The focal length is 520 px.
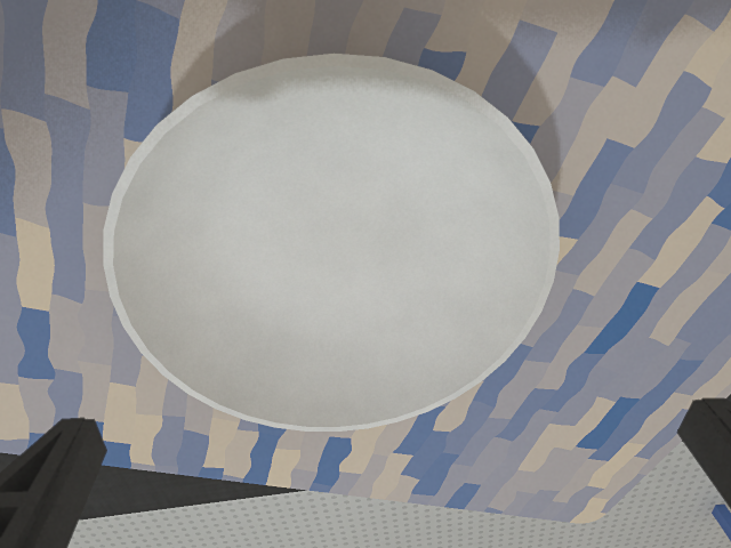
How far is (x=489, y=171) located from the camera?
0.169 metres

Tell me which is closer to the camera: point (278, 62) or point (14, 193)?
point (278, 62)

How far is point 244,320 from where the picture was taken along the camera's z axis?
20.8 cm

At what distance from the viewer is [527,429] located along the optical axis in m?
0.280

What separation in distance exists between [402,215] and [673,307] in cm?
13.6

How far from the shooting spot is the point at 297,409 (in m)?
0.214

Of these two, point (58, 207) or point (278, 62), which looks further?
point (58, 207)

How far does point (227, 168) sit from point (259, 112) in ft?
0.085

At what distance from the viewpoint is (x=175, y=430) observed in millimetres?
255

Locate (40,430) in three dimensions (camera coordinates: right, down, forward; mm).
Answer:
(-159, 77, 246)

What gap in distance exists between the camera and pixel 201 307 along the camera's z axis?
196 mm

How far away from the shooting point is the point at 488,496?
0.313 metres

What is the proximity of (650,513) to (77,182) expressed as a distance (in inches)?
82.38

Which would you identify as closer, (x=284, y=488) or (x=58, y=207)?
(x=58, y=207)

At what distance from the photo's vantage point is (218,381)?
0.662ft

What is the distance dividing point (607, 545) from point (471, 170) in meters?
2.147

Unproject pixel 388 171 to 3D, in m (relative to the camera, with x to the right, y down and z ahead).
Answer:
(0.008, -0.036, 0.182)
